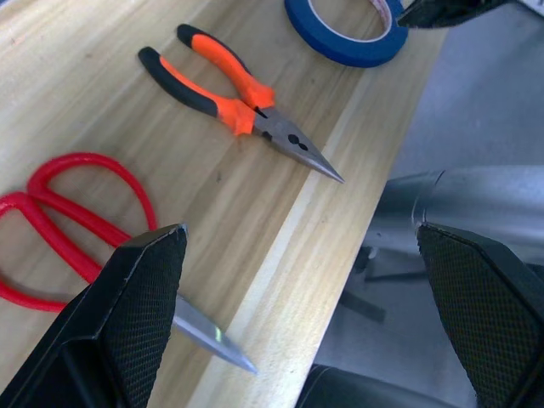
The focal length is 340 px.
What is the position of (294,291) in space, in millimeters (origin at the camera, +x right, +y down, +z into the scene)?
(17, 55, 217)

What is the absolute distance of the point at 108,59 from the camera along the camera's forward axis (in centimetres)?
23.5

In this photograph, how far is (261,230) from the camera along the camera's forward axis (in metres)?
0.224

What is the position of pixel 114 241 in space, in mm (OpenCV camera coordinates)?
(-87, 20, 187)

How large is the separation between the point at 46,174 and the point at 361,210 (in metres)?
0.204

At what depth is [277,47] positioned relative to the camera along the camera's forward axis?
0.906 ft

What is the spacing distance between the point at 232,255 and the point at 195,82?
0.425 feet

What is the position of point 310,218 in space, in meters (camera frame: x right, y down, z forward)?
(0.029, 0.008, 0.237)

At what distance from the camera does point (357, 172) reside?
10.12 inches

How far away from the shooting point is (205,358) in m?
0.191

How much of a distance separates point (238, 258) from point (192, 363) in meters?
0.066

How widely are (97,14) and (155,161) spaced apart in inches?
4.98

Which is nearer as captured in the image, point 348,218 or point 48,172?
point 48,172

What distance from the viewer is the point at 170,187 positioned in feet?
0.713

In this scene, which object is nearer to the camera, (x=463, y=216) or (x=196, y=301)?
(x=196, y=301)

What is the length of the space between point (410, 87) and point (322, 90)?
9.0cm

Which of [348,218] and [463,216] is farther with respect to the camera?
[463,216]

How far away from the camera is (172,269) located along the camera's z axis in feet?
0.296

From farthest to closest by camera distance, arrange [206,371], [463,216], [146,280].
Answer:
1. [463,216]
2. [206,371]
3. [146,280]

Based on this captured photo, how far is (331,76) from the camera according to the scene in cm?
28.1

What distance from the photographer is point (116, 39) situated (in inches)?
9.53

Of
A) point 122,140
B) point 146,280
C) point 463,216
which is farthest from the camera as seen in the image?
point 463,216
